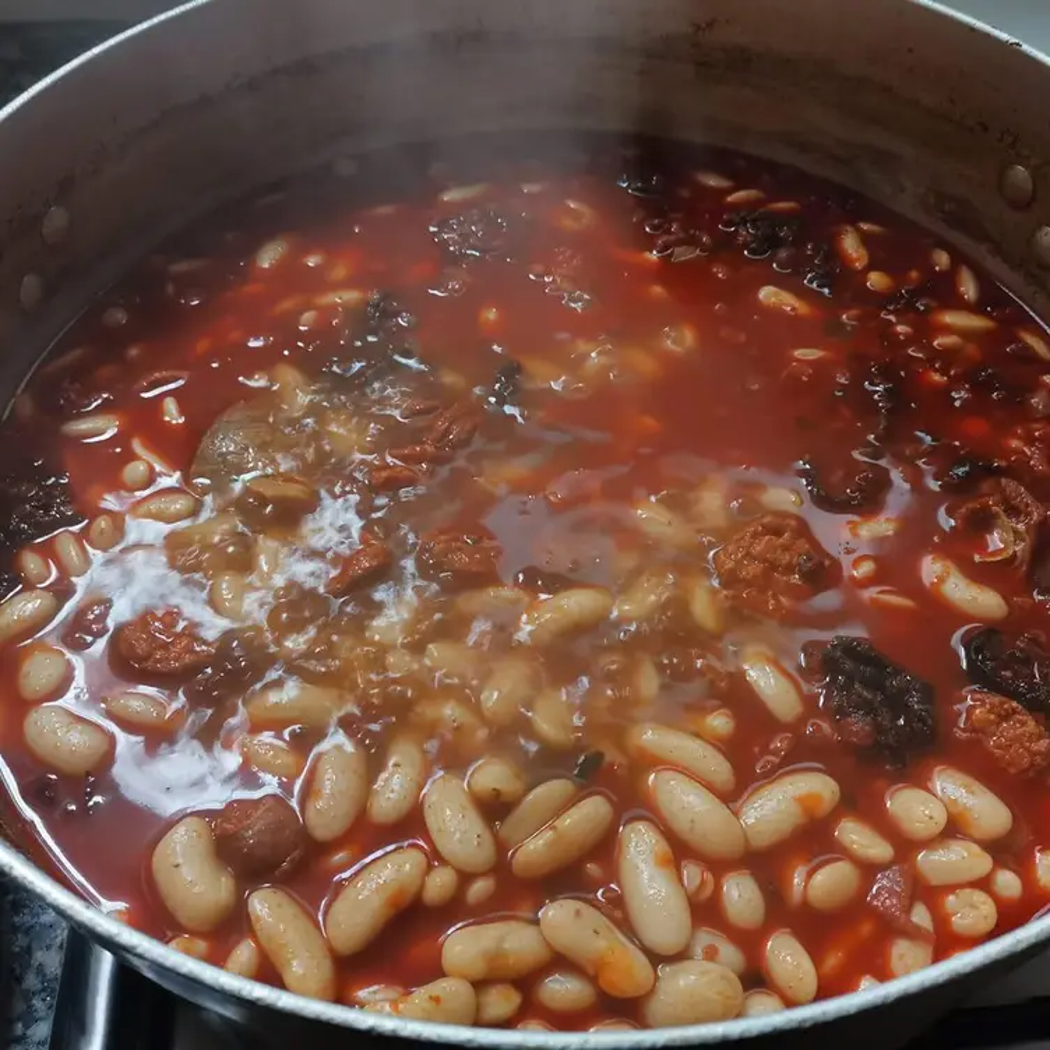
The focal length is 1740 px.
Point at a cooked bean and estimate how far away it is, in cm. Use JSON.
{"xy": [652, 888], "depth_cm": 30.9}
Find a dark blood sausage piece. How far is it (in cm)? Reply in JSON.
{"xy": [876, 701], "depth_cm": 33.3}
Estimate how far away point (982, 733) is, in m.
0.337
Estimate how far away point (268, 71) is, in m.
0.430
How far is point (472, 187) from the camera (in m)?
0.440
